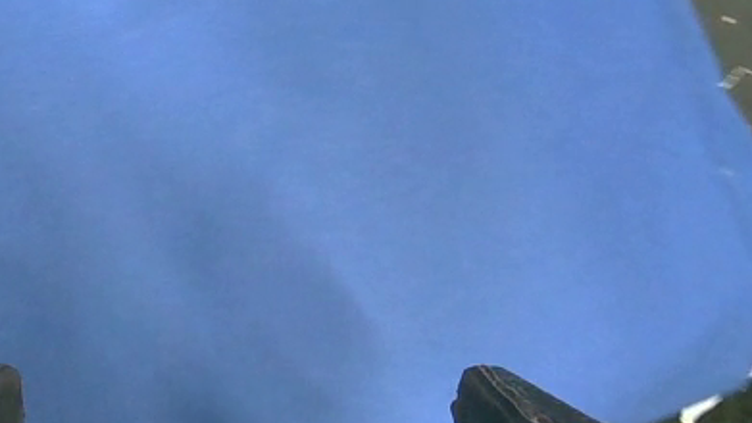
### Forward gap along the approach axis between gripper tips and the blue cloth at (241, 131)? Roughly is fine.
around 3 in

